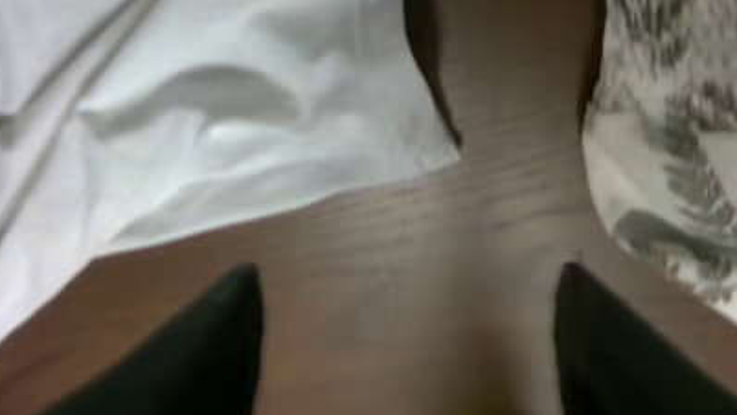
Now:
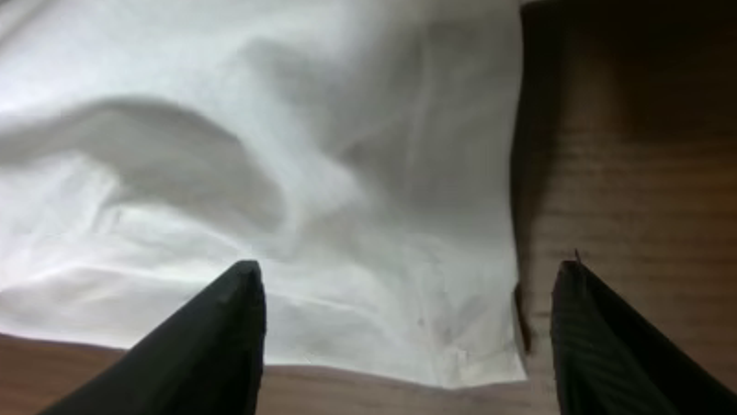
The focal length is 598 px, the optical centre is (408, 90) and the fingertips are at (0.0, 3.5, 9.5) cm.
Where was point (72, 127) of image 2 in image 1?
[164, 94]
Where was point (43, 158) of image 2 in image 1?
[154, 116]
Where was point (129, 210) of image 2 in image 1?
[214, 130]
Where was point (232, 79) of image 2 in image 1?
[248, 40]
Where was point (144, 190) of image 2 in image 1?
[220, 115]
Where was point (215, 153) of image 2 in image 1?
[251, 87]
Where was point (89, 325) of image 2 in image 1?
[201, 218]
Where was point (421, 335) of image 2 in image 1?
[394, 145]
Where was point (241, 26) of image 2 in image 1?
[246, 9]
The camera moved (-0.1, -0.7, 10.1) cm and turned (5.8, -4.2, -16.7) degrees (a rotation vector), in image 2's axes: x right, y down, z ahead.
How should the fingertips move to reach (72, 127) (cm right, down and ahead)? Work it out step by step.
Match in image 1: (164, 94)
Lens distortion: small
Without the rotation = (164, 94) rotated by (-5.8, 4.2, 16.7) degrees = (213, 91)
Shift in x = 213 - 72 = 141 px
Pixels from centre = 213 - 408 = -195 px
Depth = (focal length × move right - pixels from centre × move ahead) / shift = (598 × (-0.1) - (-195) × 10.1) / 141 = (-59.8 - (-1969.5)) / 141 = 1909.7 / 141 = 13.5 cm
Right of the camera = (x - centre x) × depth / focal length = (72 - 408) × 13.5 / 598 = -7.6 cm
Down from the camera = (y - centre y) × depth / focal length = (127 - 90) × 13.5 / 598 = 0.8 cm
From the fingertips = (right, down, depth) - fingertips = (-7.6, 0.8, 13.5) - (0.0, 3.5, 9.5) = (-7.6, -2.7, 4.0) cm
Between the fingers? no
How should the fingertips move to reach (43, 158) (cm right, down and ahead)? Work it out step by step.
Match in image 1: (154, 116)
Lens distortion: small
Without the rotation = (154, 116) rotated by (-5.8, 4.2, 16.7) degrees = (197, 108)
Shift in x = 197 - 43 = 154 px
Pixels from centre = 197 - 408 = -211 px
Depth = (focal length × move right - pixels from centre × move ahead) / shift = (598 × (-0.1) - (-211) × 10.1) / 154 = (-59.8 - (-2131.1)) / 154 = 2071.3 / 154 = 13.5 cm
Right of the camera = (x - centre x) × depth / focal length = (43 - 408) × 13.5 / 598 = -8.2 cm
Down from the camera = (y - centre y) × depth / focal length = (158 - 90) × 13.5 / 598 = 1.5 cm
From the fingertips = (right, down, depth) - fingertips = (-8.2, 1.5, 13.5) - (0.0, 3.5, 9.5) = (-8.2, -2.0, 4.0) cm
Between the fingers? no
